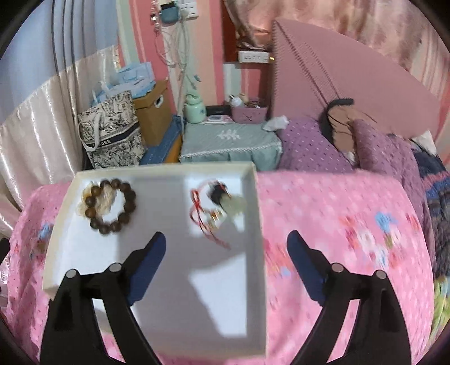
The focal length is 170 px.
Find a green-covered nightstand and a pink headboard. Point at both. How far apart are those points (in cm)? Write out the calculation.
Green-covered nightstand: at (228, 143), depth ≈ 77.4 cm
Pink headboard: at (351, 73), depth ≈ 58.8 cm
Gap in the image plane ≈ 76.6 cm
Depth gap = 77.4 − 58.8 = 18.6 cm
Distance = √(gap in the image plane² + depth gap²) = √(76.6² + 18.6²) = 78.8 cm
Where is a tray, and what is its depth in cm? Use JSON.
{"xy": [157, 280], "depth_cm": 17.5}
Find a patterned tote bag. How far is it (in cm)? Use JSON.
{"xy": [112, 132], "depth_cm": 52.7}
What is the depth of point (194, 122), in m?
0.888
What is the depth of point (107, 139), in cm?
53.4
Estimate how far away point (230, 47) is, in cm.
64.9
